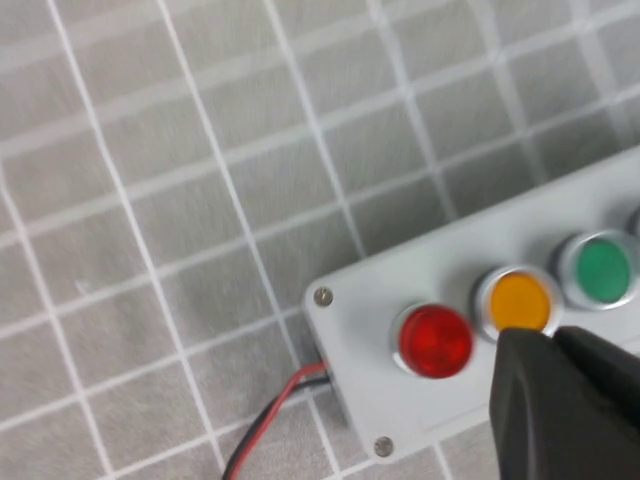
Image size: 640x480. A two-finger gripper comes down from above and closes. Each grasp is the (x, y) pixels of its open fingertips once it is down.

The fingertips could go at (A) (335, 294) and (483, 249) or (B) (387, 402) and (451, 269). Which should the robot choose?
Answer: B

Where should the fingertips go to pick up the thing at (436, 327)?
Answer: [[400, 400], [453, 277]]

